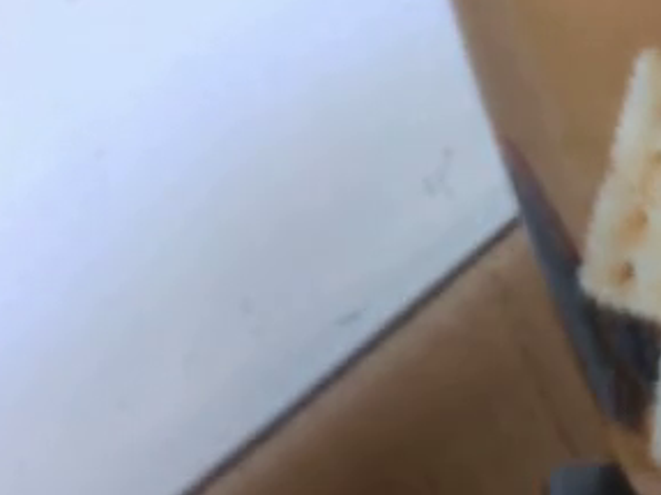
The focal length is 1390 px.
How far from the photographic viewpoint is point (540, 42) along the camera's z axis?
0.10 meters

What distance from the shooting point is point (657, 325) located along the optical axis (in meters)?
0.10

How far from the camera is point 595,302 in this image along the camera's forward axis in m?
0.10

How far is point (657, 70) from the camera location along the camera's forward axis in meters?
0.10

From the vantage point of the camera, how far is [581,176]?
10.2 cm
